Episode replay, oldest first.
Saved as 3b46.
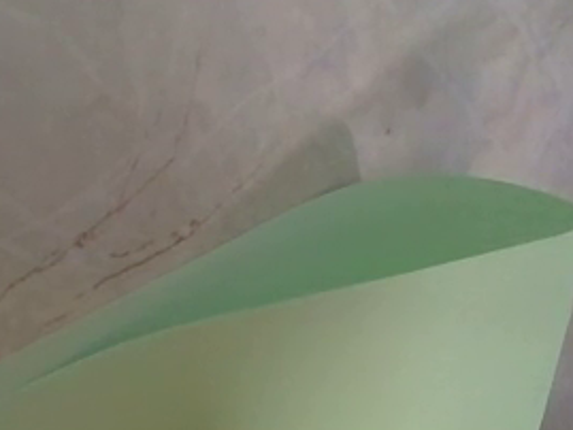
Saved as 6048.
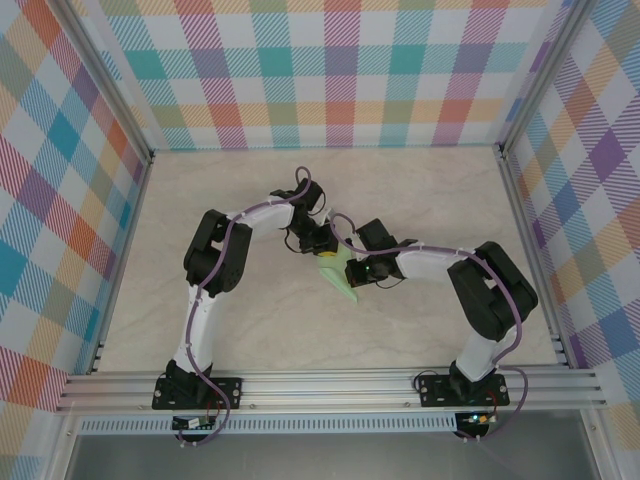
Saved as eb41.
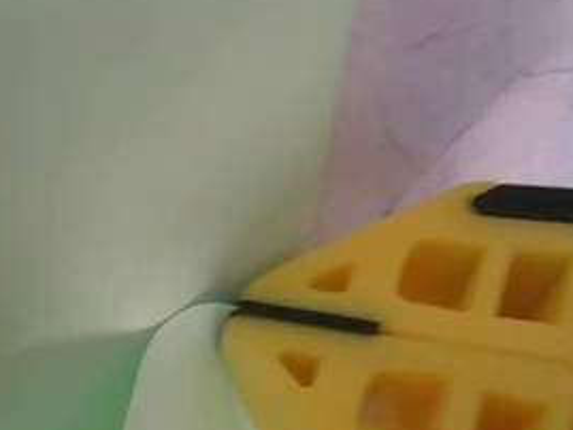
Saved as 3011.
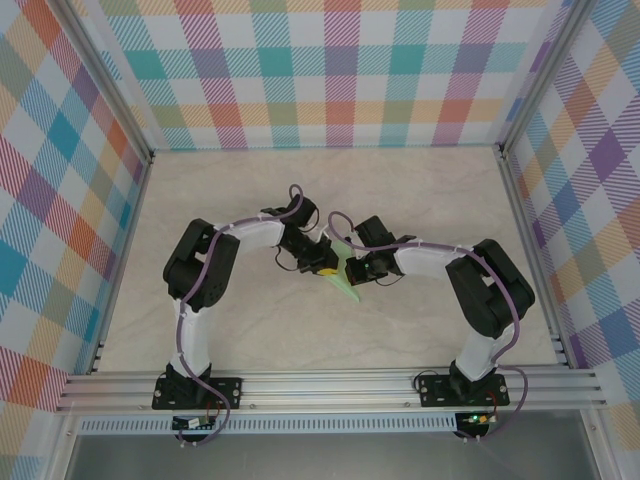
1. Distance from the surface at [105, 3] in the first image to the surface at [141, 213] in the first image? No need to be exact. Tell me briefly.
The distance is about 2 cm.
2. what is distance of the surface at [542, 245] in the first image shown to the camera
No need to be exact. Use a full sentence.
The camera is 11 cm from the surface at [542, 245] in the first image shown.
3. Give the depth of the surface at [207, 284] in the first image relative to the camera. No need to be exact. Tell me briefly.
About 7 cm.
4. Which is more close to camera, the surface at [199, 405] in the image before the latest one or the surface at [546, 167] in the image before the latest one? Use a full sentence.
It looks like the surface at [199, 405] in the image before the latest one is nearer.
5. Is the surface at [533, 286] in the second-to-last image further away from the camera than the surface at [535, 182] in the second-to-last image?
No
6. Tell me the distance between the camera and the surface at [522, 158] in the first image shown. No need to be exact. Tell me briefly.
It's roughly 11 cm from the lens.
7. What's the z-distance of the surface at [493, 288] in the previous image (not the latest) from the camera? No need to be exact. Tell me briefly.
Somewhere near 11 cm.
